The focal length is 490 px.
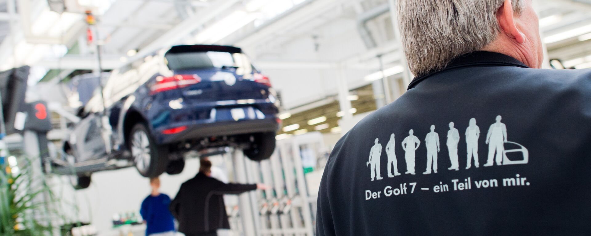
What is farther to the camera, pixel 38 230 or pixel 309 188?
pixel 309 188

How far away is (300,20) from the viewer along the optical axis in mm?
6020

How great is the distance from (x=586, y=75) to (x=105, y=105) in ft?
18.5

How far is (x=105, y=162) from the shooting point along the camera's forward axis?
6082mm

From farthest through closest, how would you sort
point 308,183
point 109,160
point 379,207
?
point 308,183, point 109,160, point 379,207

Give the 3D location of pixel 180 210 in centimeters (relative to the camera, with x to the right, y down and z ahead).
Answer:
(-138, 111, 584)

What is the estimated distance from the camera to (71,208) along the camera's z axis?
275 centimetres

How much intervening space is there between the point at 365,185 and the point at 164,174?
41.6 feet

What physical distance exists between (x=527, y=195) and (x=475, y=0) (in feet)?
1.30

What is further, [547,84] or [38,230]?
[38,230]

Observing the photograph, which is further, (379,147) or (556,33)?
(556,33)

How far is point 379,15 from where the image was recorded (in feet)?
45.0

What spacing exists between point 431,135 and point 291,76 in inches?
755

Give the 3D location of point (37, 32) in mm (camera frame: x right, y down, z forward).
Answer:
(-2968, -982, 5582)

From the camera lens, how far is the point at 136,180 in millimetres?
13031

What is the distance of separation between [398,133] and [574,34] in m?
9.46

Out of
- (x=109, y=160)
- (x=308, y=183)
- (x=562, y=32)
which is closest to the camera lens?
(x=109, y=160)

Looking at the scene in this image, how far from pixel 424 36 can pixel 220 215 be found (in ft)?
17.0

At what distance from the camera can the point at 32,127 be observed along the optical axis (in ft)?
13.8

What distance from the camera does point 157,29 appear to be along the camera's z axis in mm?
15797

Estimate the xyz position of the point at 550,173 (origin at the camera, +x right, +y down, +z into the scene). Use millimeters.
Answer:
(423, 93, 805)

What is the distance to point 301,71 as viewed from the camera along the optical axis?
19.3 meters

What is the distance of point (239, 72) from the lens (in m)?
4.84
